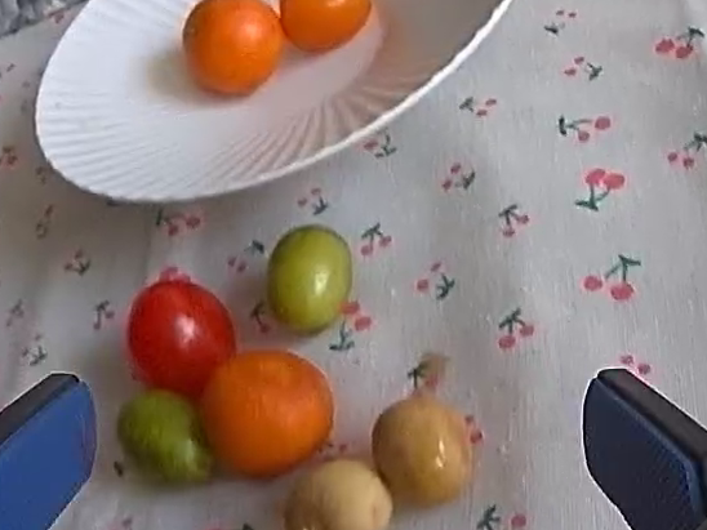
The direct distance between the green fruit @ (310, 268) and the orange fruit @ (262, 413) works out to 5 cm.
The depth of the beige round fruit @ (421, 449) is 23 cm.
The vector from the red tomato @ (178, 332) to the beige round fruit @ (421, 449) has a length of 9 cm.
